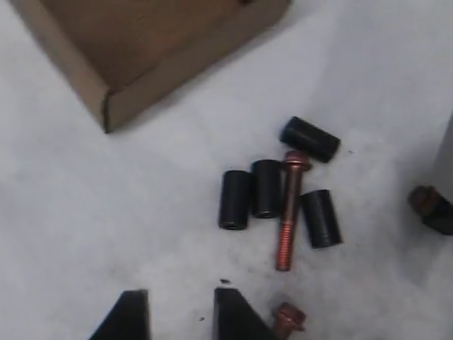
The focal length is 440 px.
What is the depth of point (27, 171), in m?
0.261
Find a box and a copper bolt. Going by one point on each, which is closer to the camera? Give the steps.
Box: pixel (124, 53), depth ≈ 28.7 cm
Copper bolt: pixel (290, 319), depth ≈ 24.9 cm
Depths: 24.9 < 28.7
Closer to the camera: copper bolt
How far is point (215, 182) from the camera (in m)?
0.275
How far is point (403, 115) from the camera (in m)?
0.302
